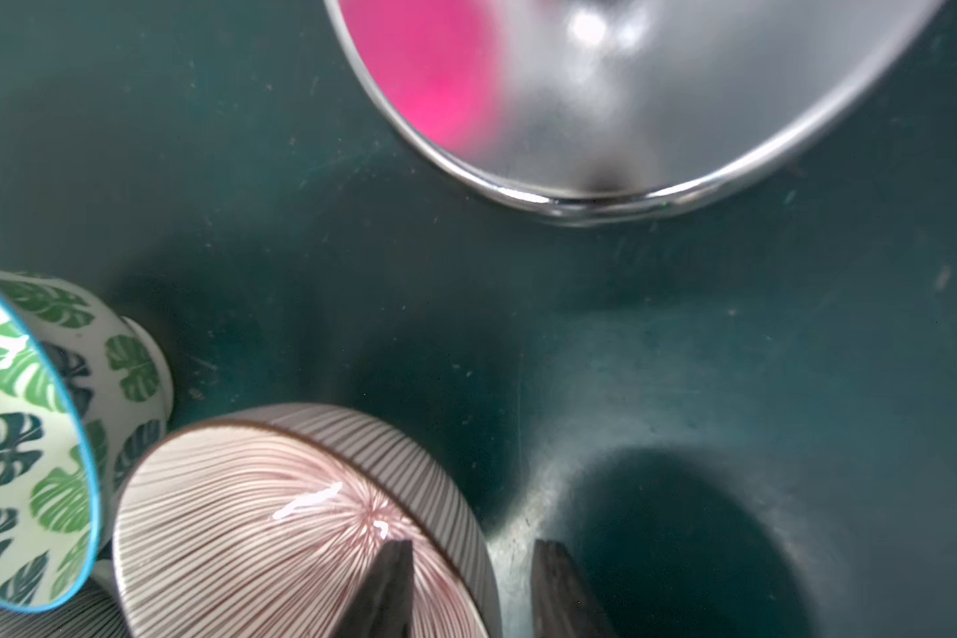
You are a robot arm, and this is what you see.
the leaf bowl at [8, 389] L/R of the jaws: left
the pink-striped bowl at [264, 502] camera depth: 0.14 metres
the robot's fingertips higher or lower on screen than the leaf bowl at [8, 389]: lower
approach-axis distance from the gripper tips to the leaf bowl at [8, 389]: 0.09 metres
